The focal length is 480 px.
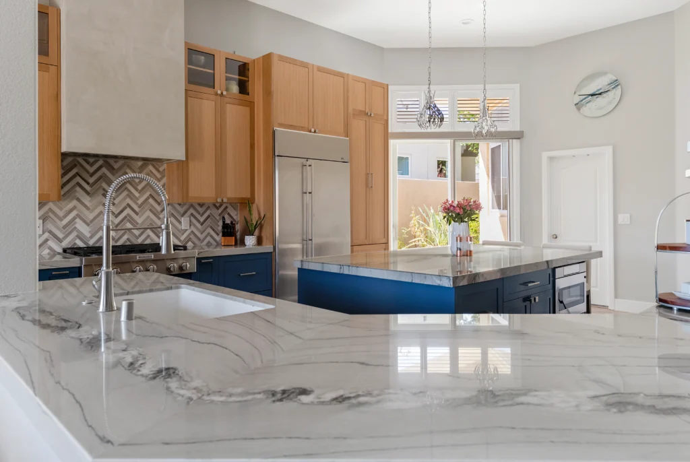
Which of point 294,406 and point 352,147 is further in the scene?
point 352,147

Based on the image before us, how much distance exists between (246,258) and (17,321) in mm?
2736

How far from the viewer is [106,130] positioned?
3371 millimetres

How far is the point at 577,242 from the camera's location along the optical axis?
6.00 metres

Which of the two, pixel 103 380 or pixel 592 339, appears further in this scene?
pixel 592 339

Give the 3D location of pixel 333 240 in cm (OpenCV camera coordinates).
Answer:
(-11, 9, 475)

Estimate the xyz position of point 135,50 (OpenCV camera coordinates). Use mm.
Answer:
(-1547, -1328, 3502)

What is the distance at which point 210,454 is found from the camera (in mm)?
576

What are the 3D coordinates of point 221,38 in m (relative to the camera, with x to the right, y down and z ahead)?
(-1.20, -1.87, 4.62)

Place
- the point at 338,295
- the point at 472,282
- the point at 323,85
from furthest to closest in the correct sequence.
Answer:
1. the point at 323,85
2. the point at 338,295
3. the point at 472,282

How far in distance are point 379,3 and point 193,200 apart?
2813mm

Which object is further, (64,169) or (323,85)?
(323,85)

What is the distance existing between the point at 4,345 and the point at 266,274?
10.3ft

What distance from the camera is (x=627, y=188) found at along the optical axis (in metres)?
5.57

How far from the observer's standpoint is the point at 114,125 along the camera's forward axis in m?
3.40

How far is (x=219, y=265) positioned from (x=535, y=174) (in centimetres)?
440

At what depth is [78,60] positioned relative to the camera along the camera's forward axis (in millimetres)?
3230

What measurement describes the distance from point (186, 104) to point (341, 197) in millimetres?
1700

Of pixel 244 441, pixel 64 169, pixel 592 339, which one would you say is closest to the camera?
pixel 244 441

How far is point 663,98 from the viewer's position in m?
5.30

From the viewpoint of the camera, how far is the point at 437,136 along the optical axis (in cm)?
619

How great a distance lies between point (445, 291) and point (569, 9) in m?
4.35

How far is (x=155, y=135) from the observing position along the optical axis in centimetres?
363
